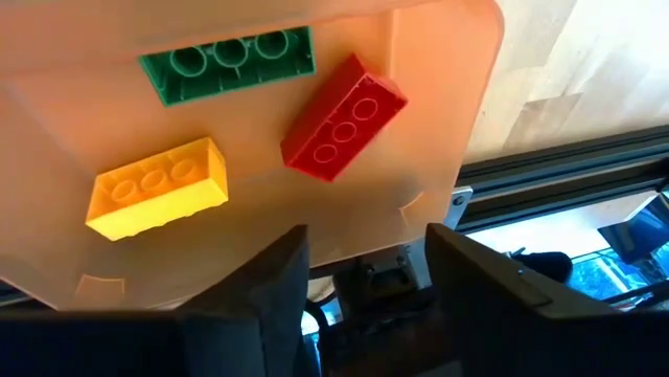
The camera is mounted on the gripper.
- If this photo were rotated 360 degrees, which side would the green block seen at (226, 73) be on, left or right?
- left
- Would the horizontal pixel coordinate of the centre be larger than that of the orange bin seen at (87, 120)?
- yes
